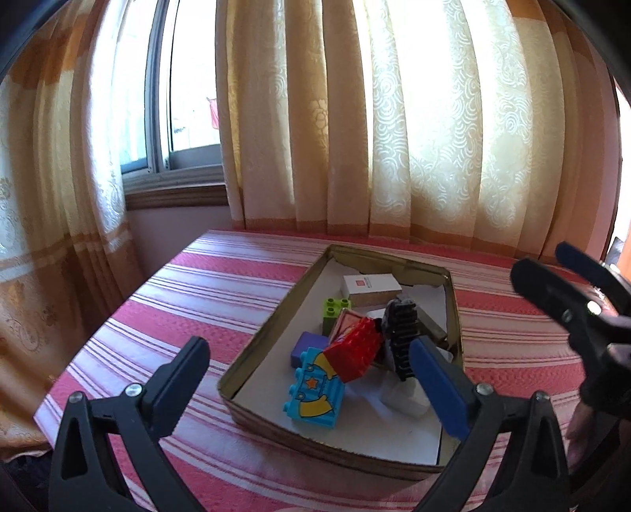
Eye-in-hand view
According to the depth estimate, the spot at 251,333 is 0.285 metres from the camera.
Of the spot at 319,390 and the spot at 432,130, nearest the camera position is the spot at 319,390.
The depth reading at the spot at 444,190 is 0.430 metres.
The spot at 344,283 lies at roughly 0.331 metres from the camera.
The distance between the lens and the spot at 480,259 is 0.454 metres.
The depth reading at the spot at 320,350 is 0.199 metres.
